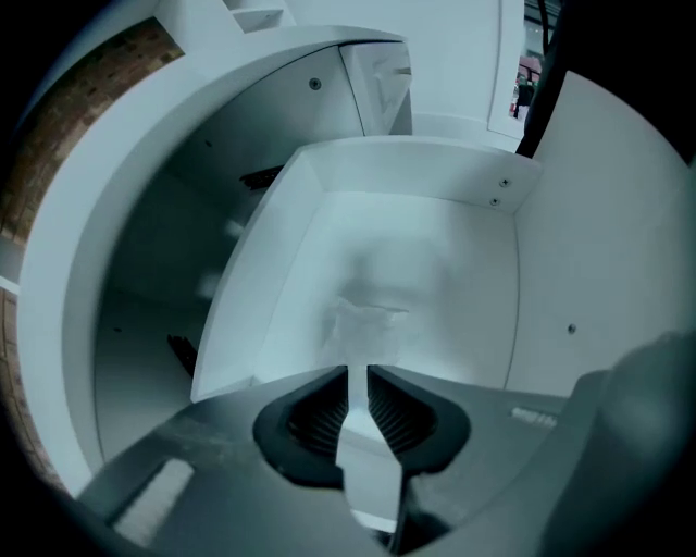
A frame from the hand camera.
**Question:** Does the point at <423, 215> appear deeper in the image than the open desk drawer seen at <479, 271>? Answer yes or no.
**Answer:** Yes

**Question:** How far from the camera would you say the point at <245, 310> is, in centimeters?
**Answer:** It's roughly 17.1 centimeters from the lens.

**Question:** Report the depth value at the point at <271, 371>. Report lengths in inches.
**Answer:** Roughly 7.4 inches.

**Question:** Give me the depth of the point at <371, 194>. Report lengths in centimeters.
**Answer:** Estimated at 21.1 centimeters.

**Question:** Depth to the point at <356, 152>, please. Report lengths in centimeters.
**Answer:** The camera is 15.9 centimeters from the point at <356, 152>.

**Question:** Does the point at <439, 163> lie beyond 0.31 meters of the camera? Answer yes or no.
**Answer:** No

